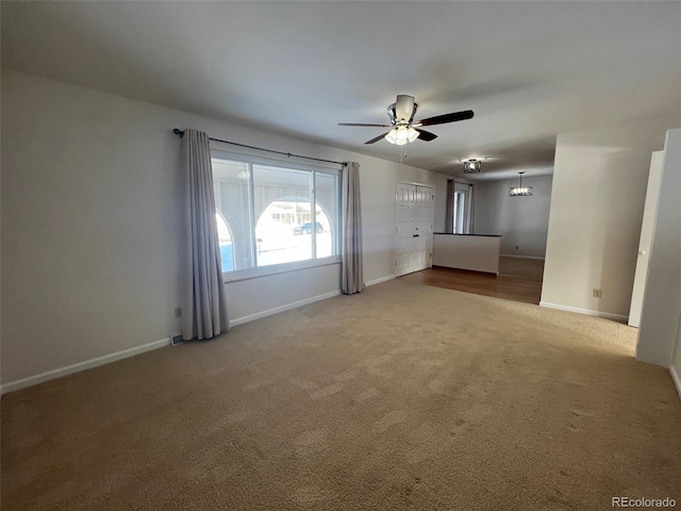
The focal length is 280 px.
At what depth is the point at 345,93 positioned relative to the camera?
2570mm

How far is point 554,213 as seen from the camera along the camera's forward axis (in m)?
4.14

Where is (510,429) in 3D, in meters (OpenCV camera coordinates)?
(1.09, 1.12, 1.83)

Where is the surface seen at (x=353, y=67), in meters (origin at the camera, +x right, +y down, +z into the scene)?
(0.10, -1.41, 2.13)

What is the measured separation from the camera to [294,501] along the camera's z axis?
1.38 m

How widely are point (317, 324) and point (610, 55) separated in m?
3.56

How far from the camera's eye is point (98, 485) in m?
1.48

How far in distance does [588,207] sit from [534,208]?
5625 millimetres

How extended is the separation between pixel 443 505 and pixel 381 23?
8.42ft

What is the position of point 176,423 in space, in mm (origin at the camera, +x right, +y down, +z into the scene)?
(-1111, 1133, 1921)

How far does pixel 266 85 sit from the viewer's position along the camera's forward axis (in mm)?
2439

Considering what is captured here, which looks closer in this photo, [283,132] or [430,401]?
[430,401]

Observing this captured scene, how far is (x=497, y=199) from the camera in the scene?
9.48 metres

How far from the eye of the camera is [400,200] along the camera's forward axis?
632 cm

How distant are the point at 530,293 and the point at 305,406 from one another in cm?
473

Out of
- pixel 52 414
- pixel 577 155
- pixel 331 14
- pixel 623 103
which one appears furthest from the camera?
pixel 577 155

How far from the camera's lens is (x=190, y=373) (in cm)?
254

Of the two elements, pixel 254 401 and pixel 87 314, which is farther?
pixel 87 314

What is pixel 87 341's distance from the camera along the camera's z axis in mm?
2621

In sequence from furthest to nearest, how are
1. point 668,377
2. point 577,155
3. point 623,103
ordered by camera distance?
point 577,155 → point 623,103 → point 668,377

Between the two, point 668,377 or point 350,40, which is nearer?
point 350,40

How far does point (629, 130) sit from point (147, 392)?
590cm

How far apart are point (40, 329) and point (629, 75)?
5.22m
